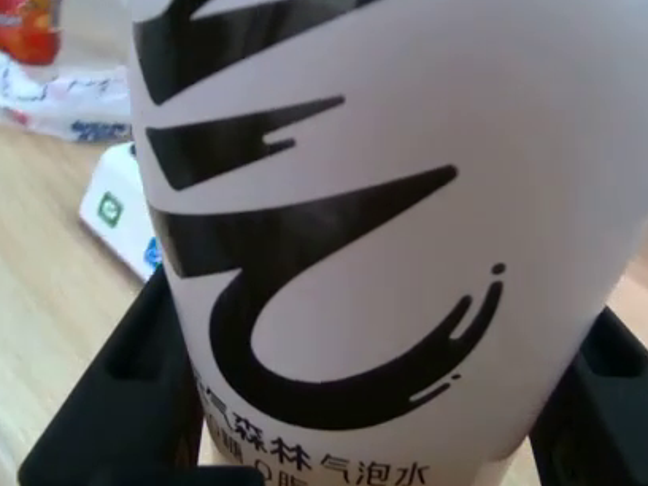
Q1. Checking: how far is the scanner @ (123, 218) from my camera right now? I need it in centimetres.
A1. 31.7 centimeters

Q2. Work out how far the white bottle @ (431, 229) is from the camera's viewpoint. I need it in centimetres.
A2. 5.7 centimeters

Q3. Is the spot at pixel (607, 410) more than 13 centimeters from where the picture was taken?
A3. Nope

